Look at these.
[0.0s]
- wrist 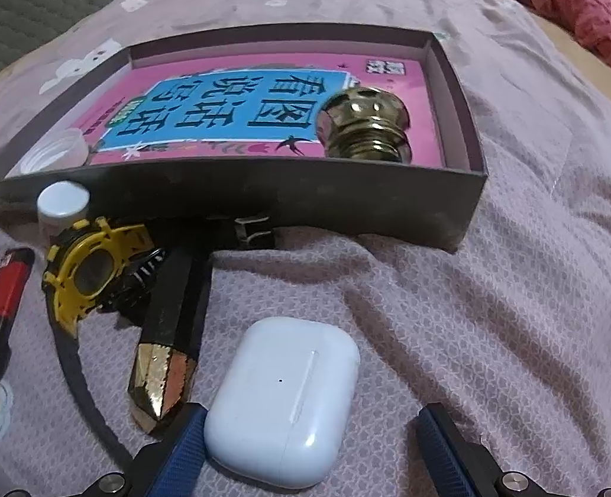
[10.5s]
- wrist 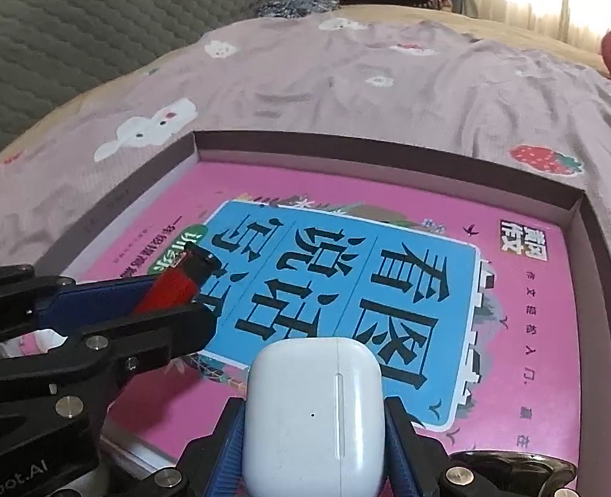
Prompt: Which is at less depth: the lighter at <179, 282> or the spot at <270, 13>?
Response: the lighter at <179, 282>

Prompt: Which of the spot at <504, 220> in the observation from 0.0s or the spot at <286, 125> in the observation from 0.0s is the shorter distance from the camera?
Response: the spot at <504, 220> in the observation from 0.0s

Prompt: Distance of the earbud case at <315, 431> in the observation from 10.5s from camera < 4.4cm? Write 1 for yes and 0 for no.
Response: 0

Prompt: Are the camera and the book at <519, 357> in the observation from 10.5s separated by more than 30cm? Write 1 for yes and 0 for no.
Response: 0

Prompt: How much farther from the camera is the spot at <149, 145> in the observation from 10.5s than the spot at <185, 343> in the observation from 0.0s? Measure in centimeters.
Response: 23.6cm

